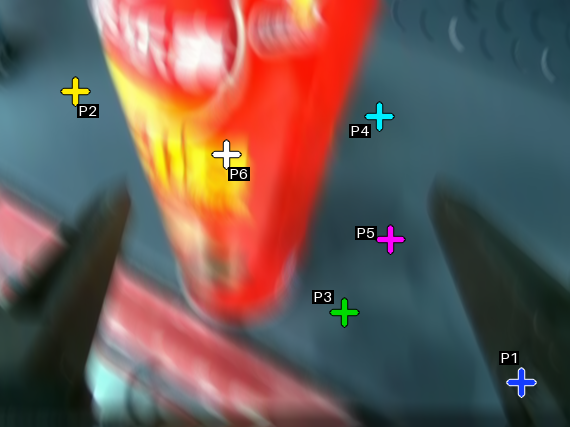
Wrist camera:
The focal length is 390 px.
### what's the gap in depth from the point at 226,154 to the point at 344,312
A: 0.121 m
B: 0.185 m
A

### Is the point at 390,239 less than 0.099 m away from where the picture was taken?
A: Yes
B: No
B

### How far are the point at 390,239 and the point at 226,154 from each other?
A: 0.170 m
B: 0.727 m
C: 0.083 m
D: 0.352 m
A

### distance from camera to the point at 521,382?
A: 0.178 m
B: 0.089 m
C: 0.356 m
B

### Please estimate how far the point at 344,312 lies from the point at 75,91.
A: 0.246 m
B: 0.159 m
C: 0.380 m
A

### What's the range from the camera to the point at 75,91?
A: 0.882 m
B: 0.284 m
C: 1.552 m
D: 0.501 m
B

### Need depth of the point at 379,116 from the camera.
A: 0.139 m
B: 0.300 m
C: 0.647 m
B

